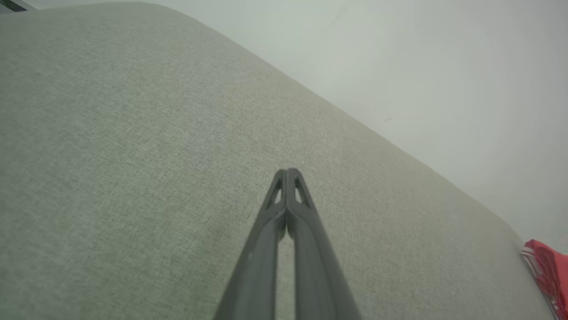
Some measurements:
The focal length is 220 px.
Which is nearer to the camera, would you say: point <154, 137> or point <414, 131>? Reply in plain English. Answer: Looking at point <154, 137> and point <414, 131>, the camera sits closer to point <154, 137>.
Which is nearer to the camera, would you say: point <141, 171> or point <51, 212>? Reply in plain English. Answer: Looking at point <141, 171> and point <51, 212>, the camera sits closer to point <51, 212>.
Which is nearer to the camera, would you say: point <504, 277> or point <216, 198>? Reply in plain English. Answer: Looking at point <504, 277> and point <216, 198>, the camera sits closer to point <216, 198>.
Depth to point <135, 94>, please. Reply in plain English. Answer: The distance from the camera to point <135, 94> is 0.199 m.
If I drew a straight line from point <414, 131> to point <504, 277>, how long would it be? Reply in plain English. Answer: The distance separating point <414, 131> and point <504, 277> is roughly 0.414 m.
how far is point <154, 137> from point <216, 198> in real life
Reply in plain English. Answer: The real-world distance between point <216, 198> and point <154, 137> is approximately 0.074 m.
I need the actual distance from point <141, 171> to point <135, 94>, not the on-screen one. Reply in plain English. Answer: The 3D distance between point <141, 171> and point <135, 94> comes to 0.091 m.
